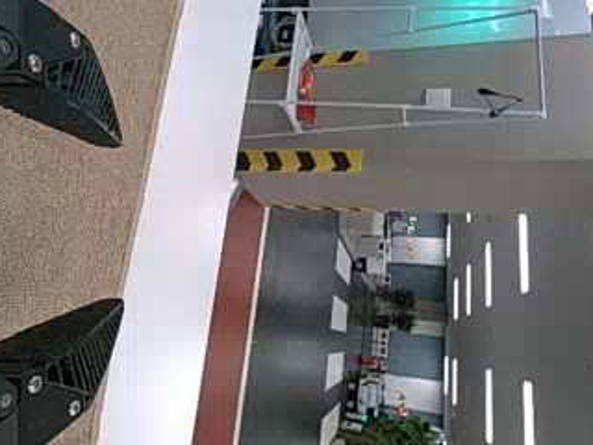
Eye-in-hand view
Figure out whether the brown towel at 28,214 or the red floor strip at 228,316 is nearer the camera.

the brown towel

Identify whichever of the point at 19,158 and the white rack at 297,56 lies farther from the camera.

the white rack at 297,56

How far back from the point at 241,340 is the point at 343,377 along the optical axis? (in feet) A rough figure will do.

17 feet

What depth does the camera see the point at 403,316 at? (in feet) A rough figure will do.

46 feet

